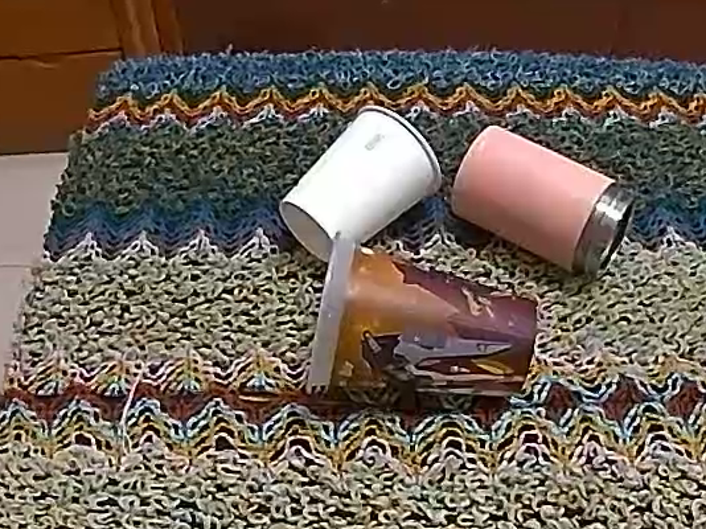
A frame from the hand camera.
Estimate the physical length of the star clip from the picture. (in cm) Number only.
No star clip in view.

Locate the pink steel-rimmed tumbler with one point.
column 538, row 199

